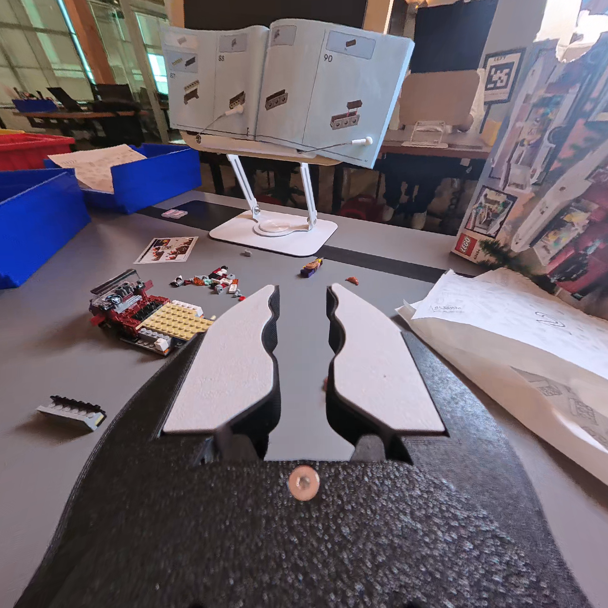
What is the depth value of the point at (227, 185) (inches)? 137
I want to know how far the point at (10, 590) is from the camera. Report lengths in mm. 142
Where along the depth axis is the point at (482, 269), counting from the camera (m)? 0.41
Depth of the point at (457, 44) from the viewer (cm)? 110
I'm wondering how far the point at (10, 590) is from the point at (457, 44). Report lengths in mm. 1791
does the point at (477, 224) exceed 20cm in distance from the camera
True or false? true
